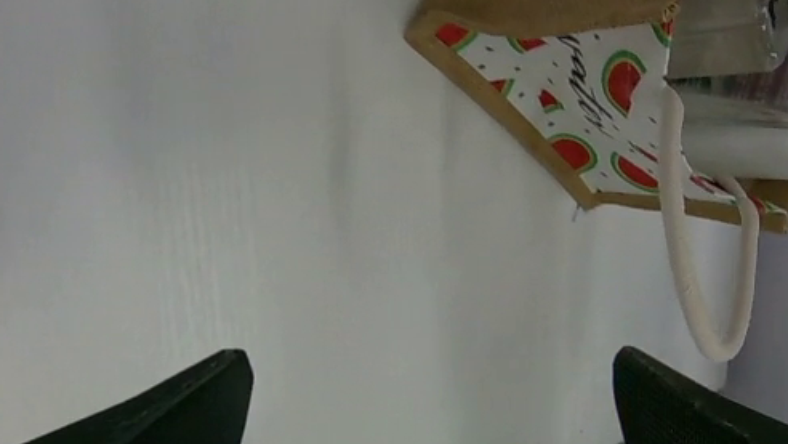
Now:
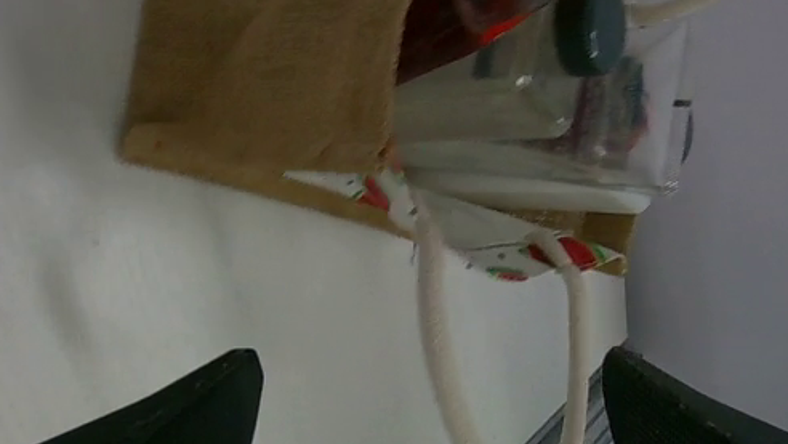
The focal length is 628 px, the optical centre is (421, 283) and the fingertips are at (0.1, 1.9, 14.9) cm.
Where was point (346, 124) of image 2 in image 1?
out of view
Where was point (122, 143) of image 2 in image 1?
[409, 28]
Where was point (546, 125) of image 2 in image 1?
[764, 57]
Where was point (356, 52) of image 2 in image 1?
out of view
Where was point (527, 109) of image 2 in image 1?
[756, 38]
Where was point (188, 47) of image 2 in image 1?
out of view
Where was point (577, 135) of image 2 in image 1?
[778, 84]
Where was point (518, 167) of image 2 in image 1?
[715, 114]
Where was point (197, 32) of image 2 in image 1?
out of view
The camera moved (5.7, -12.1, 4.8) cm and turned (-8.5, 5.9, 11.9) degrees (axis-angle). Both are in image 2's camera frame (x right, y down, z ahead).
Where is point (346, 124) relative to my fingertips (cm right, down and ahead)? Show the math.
Match in image 1: out of view, so can't triangulate
Estimated depth ≈ 19.6 cm
Right of the camera = (x − centre x) × depth / focal length = (346 − 421) × 19.6 / 628 = -2.3 cm
Down from the camera = (y − centre y) × depth / focal length = (124 − 283) × 19.6 / 628 = -5.0 cm
From the fingertips = (right, down, depth) − fingertips = (-2.3, -5.0, 19.6) − (0.1, 1.9, 14.9) = (-2.4, -6.9, 4.7) cm
Between the fingers? no
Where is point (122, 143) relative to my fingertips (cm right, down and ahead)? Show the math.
Match in image 1: (409, 28)
Lens distortion: small
With the camera's turn undone = (409, 28) rotated by (8.5, -5.9, -11.9) degrees = (273, -76)
Shift in y = -76 − 143 = -219 px
Pixels from centre = -76 − 283 = -359 px
Depth = (focal length × move down − pixels from centre × move ahead) / shift = (628 × (-12.1) − (-359) × 4.8) / (-219) = (-7598.8 − (-1723.2)) / (-219) = -5875.6 / (-219) = 26.8 cm
Right of the camera = (x − centre x) × depth / focal length = (122 − 421) × 26.8 / 628 = -12.8 cm
Down from the camera = (y − centre y) × depth / focal length = (143 − 283) × 26.8 / 628 = -6.0 cm
From the fingertips = (right, down, depth) − fingertips = (-12.8, -6.0, 26.8) − (0.1, 1.9, 14.9) = (-12.9, -7.9, 11.9) cm
Between the fingers? no
